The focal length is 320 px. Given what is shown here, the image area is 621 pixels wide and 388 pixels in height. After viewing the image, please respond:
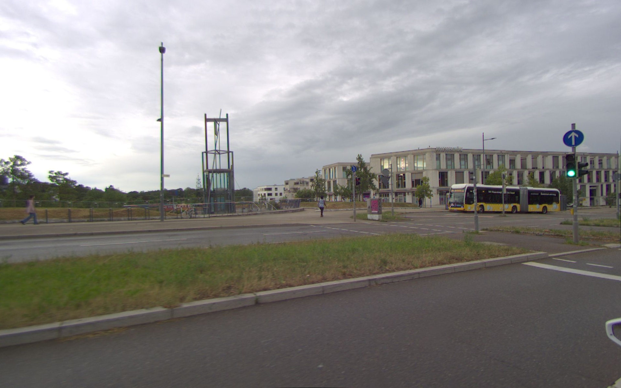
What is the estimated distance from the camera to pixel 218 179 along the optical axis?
134ft

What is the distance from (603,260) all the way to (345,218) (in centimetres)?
1407

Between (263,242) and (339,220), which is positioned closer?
(263,242)

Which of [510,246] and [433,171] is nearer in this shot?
[510,246]

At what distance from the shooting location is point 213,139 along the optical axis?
37.4m

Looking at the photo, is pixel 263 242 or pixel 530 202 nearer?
pixel 263 242

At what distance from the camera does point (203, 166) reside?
1489 inches

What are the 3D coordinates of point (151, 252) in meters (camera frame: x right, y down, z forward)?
(-3.61, 1.20, 7.12)

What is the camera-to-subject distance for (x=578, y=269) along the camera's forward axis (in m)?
6.86

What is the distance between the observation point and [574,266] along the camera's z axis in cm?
713

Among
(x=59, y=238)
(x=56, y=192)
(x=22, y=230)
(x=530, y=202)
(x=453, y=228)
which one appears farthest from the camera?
(x=56, y=192)

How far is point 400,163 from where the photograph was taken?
76.8 meters

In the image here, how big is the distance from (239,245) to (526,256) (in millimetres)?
7421

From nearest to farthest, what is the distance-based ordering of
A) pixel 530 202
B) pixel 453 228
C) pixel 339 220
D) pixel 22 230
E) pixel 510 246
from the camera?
pixel 510 246
pixel 22 230
pixel 453 228
pixel 339 220
pixel 530 202

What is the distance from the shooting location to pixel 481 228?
1526 cm

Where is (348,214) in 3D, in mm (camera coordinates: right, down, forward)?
(2866, 1373, 25600)

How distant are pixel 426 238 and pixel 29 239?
12654mm

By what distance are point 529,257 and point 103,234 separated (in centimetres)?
1355

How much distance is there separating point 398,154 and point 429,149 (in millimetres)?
7619

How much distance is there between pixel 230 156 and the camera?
39411 millimetres

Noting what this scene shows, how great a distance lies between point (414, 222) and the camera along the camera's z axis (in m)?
18.4

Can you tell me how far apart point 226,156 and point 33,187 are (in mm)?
71606

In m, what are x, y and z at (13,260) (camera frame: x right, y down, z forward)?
(-5.70, 1.17, 6.06)
